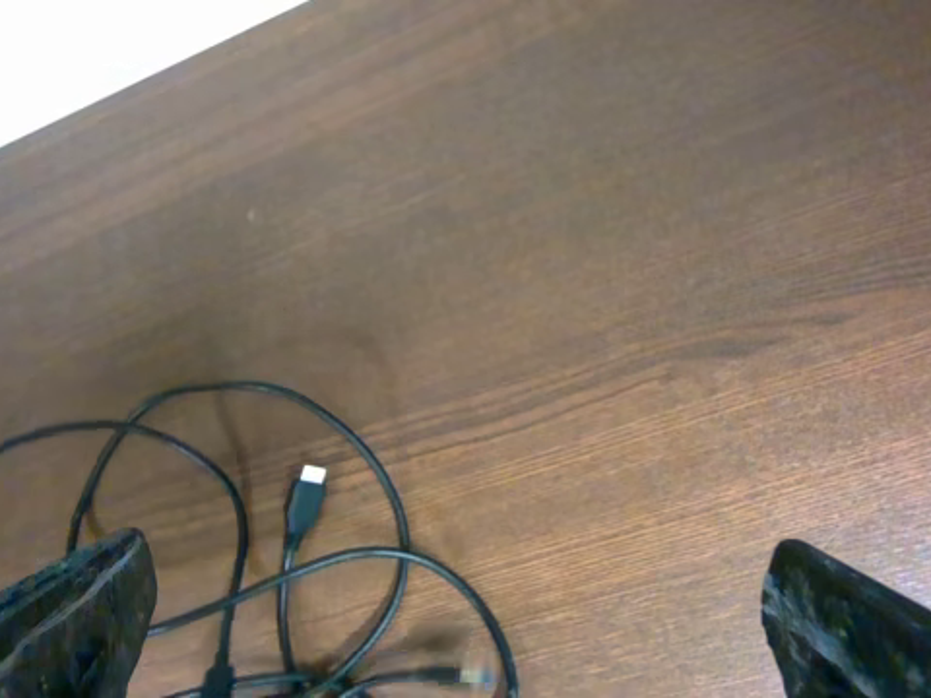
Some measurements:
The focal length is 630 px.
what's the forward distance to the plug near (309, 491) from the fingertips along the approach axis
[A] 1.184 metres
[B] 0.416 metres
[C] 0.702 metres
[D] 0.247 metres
[D] 0.247 metres
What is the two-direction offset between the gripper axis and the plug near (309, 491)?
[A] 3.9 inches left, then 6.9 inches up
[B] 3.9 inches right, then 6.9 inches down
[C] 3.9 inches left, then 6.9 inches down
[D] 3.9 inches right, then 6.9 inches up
[C] 3.9 inches left, then 6.9 inches down
